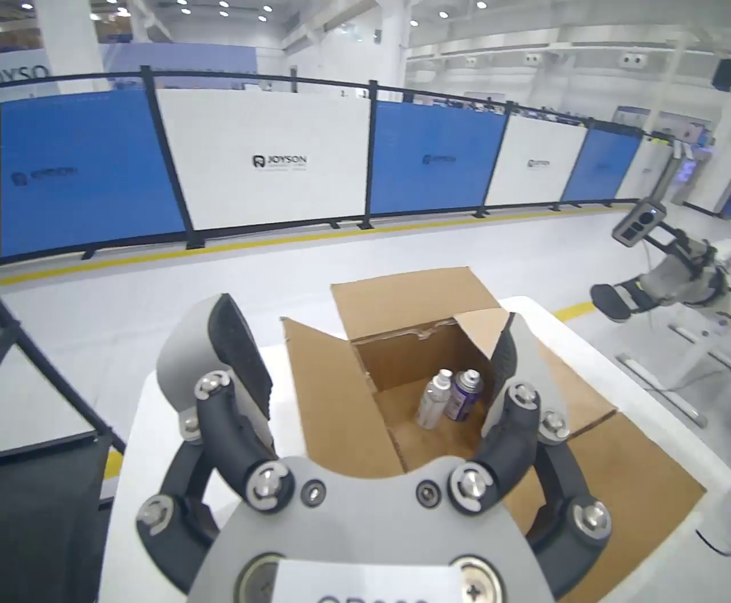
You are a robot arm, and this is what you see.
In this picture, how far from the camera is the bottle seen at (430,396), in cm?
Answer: Its depth is about 42.1 cm.
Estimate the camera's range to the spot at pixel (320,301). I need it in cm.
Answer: Depth: 175.7 cm.
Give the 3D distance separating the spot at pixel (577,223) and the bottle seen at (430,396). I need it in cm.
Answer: Around 392.8 cm.
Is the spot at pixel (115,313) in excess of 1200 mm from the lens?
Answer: yes
